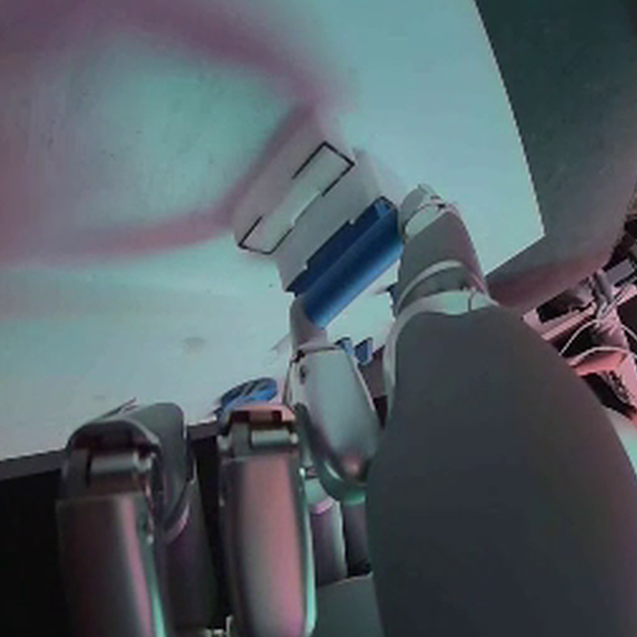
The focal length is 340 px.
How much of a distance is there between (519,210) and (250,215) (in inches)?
8.42

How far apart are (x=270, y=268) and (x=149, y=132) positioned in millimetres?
102

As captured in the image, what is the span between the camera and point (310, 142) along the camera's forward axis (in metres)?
0.12

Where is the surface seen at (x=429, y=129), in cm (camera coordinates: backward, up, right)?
(-14.6, 7.3, 4.9)

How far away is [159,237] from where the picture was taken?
0.14 m

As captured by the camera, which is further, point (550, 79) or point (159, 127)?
point (550, 79)

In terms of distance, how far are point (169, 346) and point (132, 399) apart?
0.256 feet

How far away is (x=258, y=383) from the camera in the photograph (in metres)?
0.35

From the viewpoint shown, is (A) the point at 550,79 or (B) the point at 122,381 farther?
(B) the point at 122,381

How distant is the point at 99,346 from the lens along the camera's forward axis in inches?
7.36

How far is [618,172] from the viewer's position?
227mm

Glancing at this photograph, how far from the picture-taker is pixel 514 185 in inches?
8.12

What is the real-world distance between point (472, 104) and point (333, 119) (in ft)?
0.22

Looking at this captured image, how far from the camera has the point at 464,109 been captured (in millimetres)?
140

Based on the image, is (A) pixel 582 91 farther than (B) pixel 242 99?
Yes

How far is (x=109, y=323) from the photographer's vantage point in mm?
175

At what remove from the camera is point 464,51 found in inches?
4.50

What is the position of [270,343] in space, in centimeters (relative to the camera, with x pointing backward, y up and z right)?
(-28.5, -1.6, -4.0)

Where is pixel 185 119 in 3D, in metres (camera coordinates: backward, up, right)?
(-0.106, 0.054, -0.047)

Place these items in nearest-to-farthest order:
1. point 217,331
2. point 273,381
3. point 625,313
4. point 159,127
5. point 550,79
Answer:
1. point 159,127
2. point 550,79
3. point 217,331
4. point 273,381
5. point 625,313

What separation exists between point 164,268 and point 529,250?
13.82 inches

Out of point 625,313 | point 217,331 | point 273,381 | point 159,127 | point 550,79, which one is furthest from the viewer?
point 625,313

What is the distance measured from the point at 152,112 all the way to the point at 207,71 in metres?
0.02
